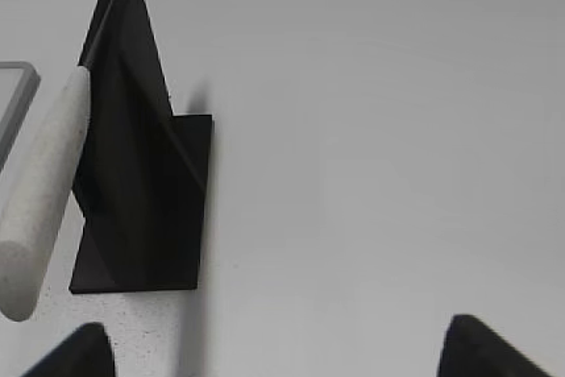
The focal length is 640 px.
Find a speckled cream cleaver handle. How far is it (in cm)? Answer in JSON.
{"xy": [29, 223], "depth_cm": 24.4}
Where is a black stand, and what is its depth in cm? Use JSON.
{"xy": [141, 177], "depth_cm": 38.6}
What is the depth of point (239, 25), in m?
0.570
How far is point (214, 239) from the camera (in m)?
0.423
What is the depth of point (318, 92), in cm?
50.8
